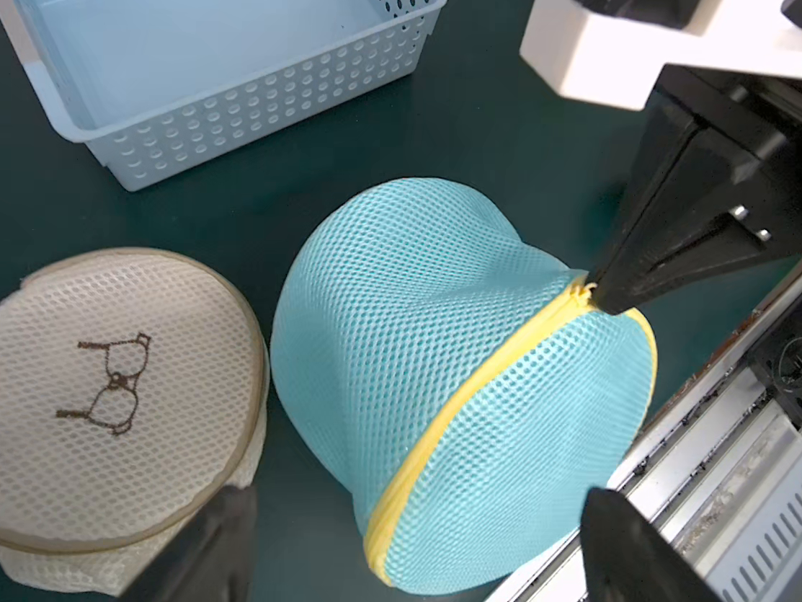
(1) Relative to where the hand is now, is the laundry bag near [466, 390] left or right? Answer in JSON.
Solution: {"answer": "right"}
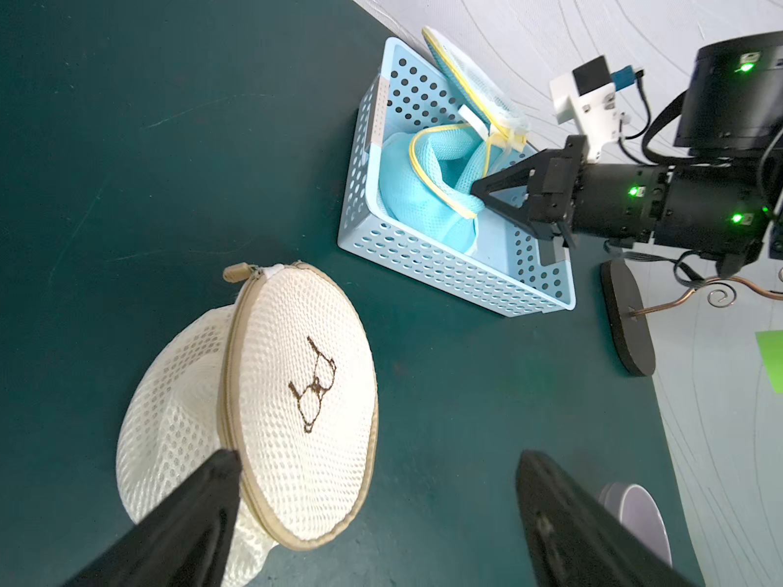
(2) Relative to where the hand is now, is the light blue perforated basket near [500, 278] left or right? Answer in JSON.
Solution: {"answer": "right"}
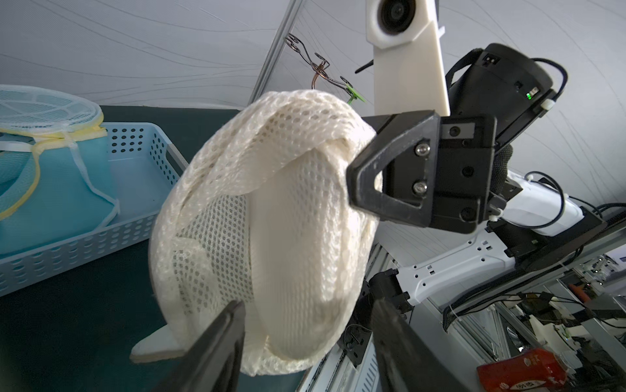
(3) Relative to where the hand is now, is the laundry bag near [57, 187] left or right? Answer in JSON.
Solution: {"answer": "left"}
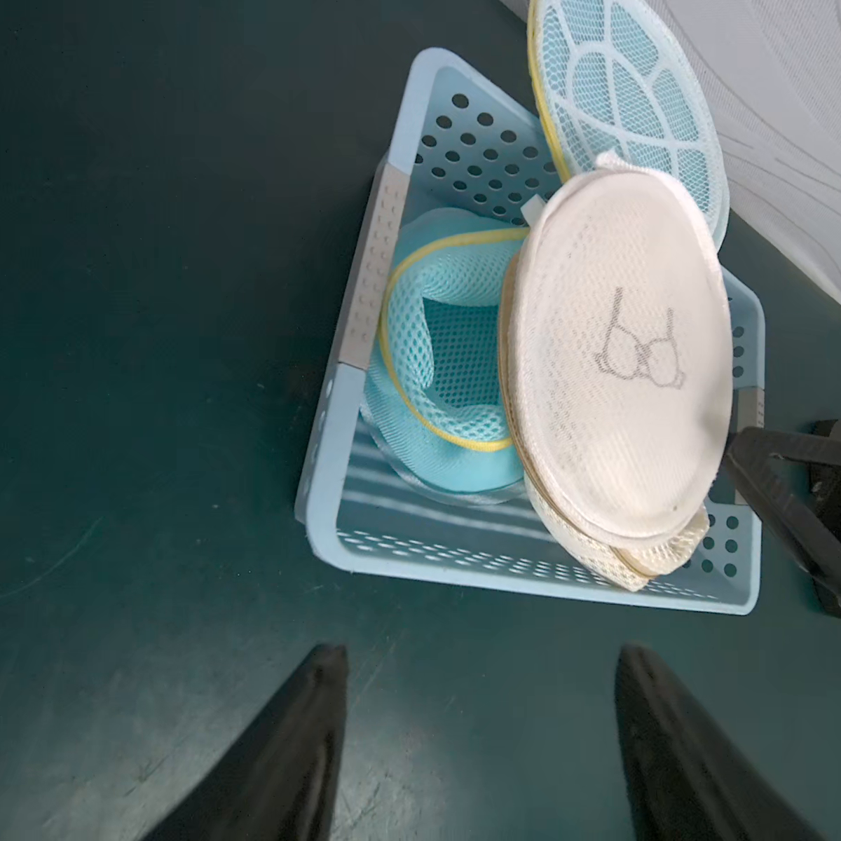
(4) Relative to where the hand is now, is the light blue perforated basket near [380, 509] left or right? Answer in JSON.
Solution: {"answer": "left"}
